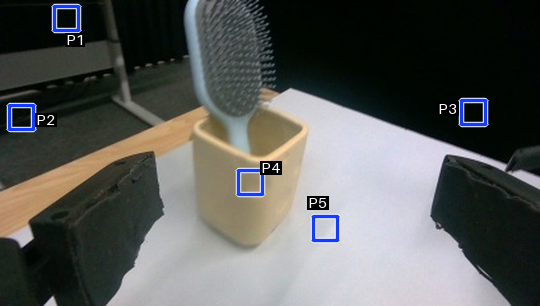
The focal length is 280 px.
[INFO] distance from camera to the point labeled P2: 1532 millimetres.
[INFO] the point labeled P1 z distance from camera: 1557 millimetres.
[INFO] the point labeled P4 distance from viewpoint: 216 millimetres.
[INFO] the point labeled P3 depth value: 646 millimetres.
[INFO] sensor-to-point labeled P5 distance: 302 millimetres.
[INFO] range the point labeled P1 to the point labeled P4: 1929 millimetres.
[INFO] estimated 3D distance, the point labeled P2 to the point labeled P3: 2072 millimetres.
